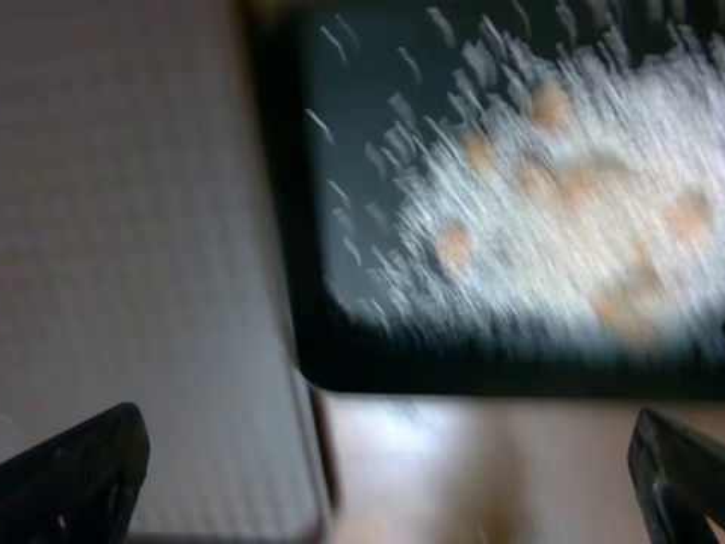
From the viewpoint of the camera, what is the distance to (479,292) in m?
0.25

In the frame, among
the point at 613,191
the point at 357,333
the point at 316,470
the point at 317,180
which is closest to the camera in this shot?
the point at 613,191

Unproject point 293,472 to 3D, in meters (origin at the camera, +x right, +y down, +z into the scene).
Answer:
(-0.044, 0.130, 0.320)

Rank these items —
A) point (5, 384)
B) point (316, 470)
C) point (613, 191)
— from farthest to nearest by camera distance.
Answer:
point (5, 384) → point (316, 470) → point (613, 191)

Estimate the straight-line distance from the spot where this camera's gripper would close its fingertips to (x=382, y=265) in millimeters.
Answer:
168

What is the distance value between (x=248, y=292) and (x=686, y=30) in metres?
0.24

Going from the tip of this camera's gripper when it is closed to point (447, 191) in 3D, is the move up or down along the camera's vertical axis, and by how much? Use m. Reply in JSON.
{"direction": "up", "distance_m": 0.074}

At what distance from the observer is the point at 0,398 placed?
346mm

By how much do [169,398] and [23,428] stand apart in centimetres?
12.4

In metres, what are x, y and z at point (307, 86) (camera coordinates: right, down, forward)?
(-0.026, -0.089, 0.235)

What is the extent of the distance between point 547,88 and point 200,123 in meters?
0.17

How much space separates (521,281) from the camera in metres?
0.24

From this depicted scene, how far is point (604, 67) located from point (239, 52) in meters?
0.17

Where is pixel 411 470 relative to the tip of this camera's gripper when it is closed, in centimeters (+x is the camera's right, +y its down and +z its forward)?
(2.7, 9.0, 21.0)

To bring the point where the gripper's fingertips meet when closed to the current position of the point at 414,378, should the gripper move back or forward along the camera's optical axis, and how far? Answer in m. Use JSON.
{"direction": "forward", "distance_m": 0.158}

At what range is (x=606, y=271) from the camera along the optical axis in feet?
0.77

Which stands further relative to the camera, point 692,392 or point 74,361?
point 74,361

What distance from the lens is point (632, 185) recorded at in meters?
0.22

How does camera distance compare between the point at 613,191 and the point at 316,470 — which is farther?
the point at 316,470

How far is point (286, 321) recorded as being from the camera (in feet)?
0.92

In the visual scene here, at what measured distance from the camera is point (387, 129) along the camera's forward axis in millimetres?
234

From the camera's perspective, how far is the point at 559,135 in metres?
0.22

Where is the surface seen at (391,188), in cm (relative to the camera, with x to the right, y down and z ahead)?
(1.5, -4.2, 24.3)

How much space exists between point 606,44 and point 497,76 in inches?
1.82

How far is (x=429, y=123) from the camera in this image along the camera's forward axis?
0.23m

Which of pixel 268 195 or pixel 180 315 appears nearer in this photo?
pixel 268 195

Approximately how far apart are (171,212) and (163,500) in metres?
0.21
